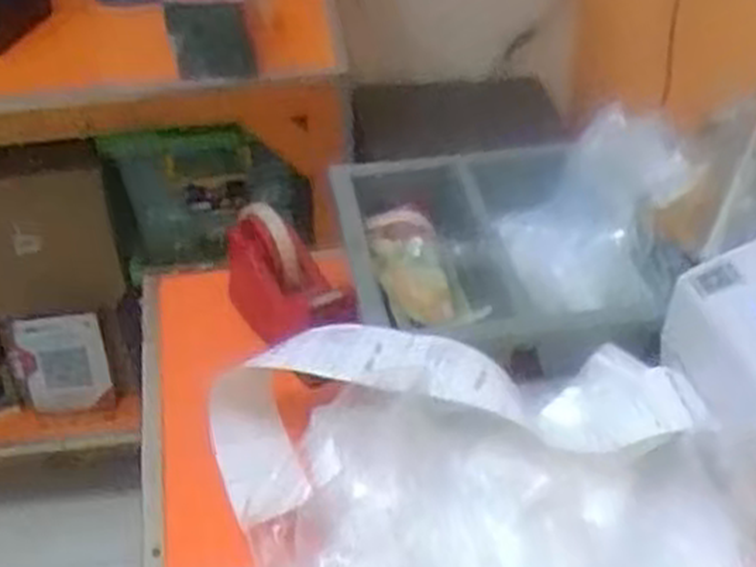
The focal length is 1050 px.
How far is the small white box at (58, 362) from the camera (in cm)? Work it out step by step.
Endpoints: (9, 362), (109, 362)
Actual size ≈ 15.2 cm
Size in pixels = 109 − 9 = 100 px
Distance from the camera = focal length × actual size ÷ size in pixels = 1050 × 15.2 ÷ 100 = 159.6 cm
